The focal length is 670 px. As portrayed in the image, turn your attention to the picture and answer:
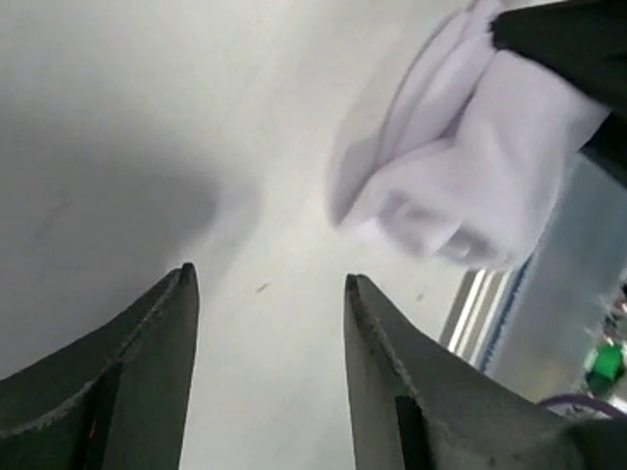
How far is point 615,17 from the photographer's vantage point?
0.685 ft

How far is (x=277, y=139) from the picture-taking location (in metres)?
0.17

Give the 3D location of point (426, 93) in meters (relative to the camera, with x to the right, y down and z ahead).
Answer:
(0.035, -0.045, 0.210)

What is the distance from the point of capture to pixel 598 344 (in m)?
0.83

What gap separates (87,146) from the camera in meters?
0.12

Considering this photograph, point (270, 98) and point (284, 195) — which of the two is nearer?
point (270, 98)

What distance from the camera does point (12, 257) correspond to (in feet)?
0.40

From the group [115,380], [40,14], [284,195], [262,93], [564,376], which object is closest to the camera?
[115,380]

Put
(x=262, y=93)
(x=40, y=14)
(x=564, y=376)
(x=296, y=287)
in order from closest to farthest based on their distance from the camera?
(x=40, y=14) < (x=262, y=93) < (x=296, y=287) < (x=564, y=376)

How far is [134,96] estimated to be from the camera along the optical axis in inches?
5.05

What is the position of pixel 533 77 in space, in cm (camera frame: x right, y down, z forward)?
(6.8, -4.8, 20.5)

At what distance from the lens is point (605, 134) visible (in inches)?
8.81

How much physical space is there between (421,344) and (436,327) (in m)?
0.23

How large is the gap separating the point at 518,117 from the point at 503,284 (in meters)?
0.20

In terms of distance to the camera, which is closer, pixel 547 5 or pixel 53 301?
pixel 53 301

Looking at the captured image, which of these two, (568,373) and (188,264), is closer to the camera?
(188,264)

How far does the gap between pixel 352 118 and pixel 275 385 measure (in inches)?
3.53

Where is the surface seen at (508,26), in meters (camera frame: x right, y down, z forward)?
(0.063, -0.068, 0.216)

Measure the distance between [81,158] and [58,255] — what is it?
2.0cm

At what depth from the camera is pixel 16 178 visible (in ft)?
0.38

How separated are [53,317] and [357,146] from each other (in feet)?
0.34

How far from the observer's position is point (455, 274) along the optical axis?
32.0 cm
